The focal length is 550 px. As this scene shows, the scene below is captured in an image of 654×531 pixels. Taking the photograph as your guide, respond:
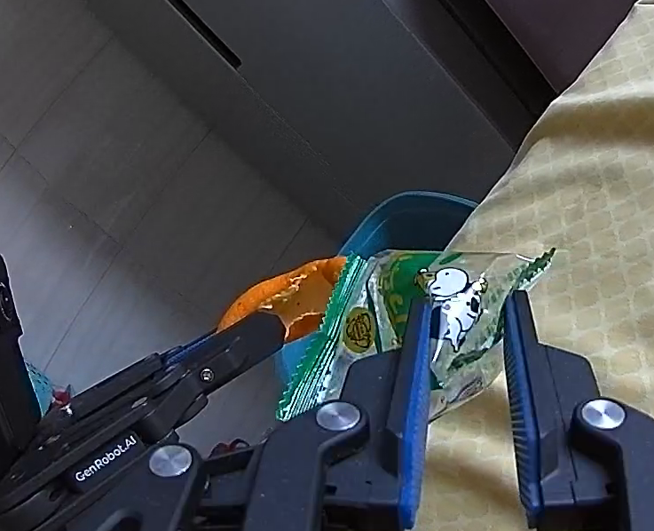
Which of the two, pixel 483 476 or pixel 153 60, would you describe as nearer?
pixel 483 476

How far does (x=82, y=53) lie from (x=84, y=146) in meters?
0.247

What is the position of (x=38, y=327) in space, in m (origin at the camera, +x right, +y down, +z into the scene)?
(-0.788, 0.189, 1.324)

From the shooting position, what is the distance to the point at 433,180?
3.218 ft

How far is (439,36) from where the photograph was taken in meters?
0.683

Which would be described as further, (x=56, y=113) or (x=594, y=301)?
(x=56, y=113)

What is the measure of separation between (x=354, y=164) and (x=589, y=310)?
966 mm

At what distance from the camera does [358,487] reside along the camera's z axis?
71 mm

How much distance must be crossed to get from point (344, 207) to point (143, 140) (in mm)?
587

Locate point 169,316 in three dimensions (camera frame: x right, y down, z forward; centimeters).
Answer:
(-44.7, 15.0, 148.7)

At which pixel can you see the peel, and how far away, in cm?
(283, 294), 22.9 cm

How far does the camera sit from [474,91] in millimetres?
717

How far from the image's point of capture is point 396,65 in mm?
745

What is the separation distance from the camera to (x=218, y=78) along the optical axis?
1160 millimetres

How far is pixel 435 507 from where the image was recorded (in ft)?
0.630

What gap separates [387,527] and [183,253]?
1.483 m

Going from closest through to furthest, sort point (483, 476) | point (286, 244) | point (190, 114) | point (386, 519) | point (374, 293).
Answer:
point (386, 519), point (374, 293), point (483, 476), point (190, 114), point (286, 244)

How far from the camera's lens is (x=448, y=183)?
957 millimetres
